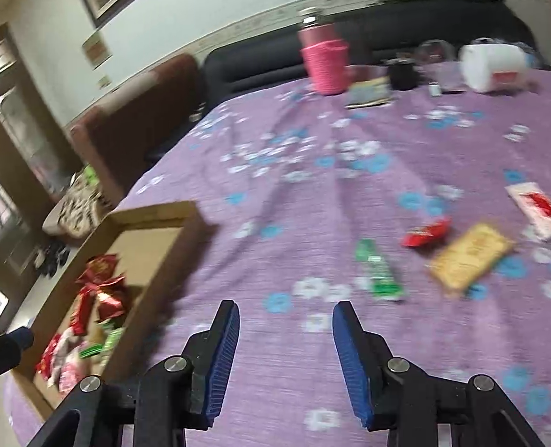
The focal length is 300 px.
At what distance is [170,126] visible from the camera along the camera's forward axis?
1.576 meters

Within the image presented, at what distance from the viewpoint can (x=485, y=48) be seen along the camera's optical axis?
1.046ft

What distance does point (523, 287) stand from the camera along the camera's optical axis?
0.527 feet

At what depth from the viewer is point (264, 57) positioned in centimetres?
139.7

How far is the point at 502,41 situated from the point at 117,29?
8.025ft

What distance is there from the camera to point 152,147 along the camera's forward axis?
1487 millimetres

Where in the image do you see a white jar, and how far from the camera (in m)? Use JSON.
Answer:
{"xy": [497, 67], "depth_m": 0.314}

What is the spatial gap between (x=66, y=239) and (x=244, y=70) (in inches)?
87.02

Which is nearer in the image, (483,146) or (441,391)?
(441,391)

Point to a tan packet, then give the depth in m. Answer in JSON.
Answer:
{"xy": [470, 260], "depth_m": 0.187}

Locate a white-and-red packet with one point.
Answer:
(540, 210)

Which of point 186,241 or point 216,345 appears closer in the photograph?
point 216,345

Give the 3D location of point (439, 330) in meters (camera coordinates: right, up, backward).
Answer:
(0.113, -0.074, -0.171)

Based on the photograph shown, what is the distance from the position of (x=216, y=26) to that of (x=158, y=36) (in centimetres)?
48.3

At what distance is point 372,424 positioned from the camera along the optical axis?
0.062m

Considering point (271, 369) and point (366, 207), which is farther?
point (366, 207)

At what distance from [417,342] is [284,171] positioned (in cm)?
26.6

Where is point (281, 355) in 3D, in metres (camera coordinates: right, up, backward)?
(0.004, -0.099, -0.204)

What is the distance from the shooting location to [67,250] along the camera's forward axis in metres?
2.344

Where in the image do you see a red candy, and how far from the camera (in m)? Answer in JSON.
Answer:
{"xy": [425, 234], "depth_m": 0.216}

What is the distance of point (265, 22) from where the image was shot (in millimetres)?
1457

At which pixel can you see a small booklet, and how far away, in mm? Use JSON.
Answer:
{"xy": [368, 98], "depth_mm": 463}

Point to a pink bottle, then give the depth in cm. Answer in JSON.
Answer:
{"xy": [325, 58], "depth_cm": 49.2}
